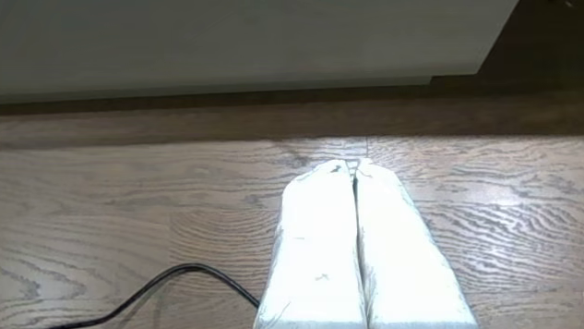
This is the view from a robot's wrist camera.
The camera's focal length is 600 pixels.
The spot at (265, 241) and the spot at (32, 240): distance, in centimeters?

36.0 centimeters.

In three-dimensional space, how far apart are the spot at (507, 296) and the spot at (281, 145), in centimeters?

39.9 centimeters.

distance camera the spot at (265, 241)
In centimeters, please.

87.1 centimeters.

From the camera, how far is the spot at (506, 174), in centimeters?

87.9 centimeters.

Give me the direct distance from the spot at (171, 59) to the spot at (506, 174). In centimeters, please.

50.6 centimeters.

